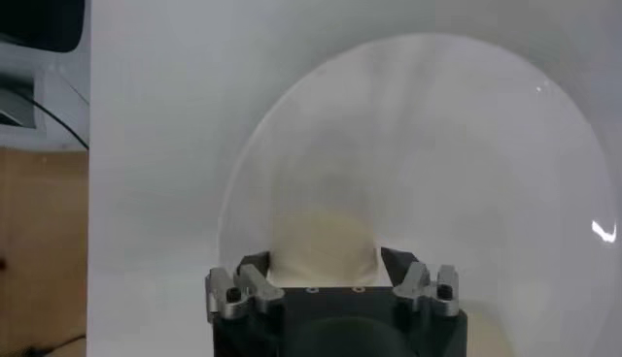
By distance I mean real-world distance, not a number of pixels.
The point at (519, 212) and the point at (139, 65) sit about 312 mm from each other.
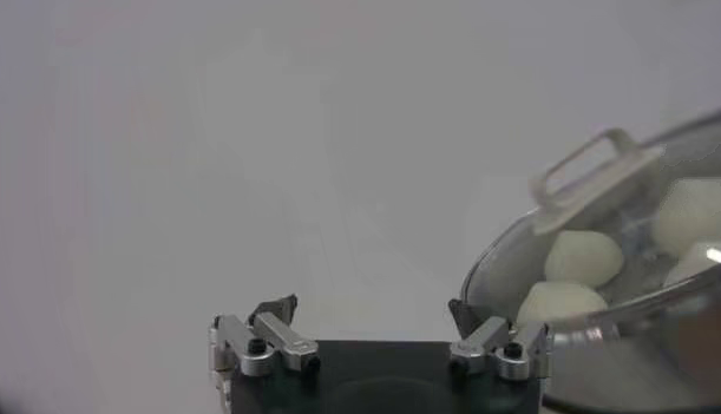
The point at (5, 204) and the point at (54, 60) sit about 277 mm from each other.
